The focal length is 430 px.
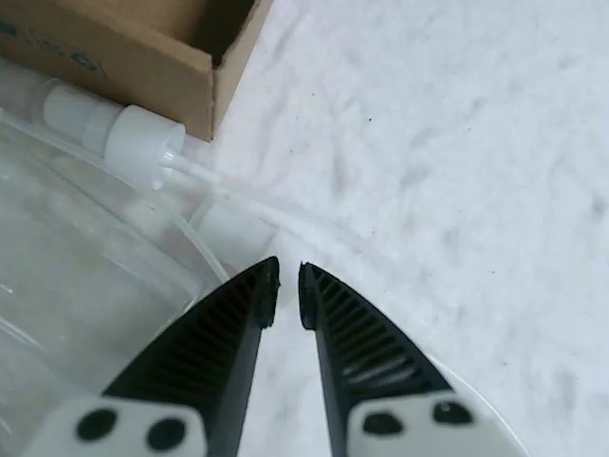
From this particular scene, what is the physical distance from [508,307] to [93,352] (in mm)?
158

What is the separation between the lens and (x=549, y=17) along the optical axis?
0.220m

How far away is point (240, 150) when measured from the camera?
16.9cm

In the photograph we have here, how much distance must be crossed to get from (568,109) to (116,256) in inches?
8.48

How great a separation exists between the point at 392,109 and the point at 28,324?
15.8 centimetres

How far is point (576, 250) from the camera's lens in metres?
0.192

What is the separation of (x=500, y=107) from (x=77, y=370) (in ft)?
0.669

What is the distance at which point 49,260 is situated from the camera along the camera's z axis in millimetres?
145

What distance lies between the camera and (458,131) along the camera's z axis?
0.634 ft

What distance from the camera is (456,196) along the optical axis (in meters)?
0.185

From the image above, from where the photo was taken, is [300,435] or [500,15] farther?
[500,15]

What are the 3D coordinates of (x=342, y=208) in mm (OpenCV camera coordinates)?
(12, -8, 173)

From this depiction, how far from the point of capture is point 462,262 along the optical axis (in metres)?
0.179

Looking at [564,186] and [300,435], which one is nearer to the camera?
[300,435]

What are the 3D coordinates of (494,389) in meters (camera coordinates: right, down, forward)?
(0.071, 0.063, 0.170)

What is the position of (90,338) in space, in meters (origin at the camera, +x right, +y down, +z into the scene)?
(-0.074, 0.036, 0.143)

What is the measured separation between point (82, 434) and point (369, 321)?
2.63 inches

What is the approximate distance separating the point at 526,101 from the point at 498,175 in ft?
0.148

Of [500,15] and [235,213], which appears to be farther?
[500,15]

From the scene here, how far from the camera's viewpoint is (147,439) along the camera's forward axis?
0.071 m

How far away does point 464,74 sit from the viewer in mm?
200
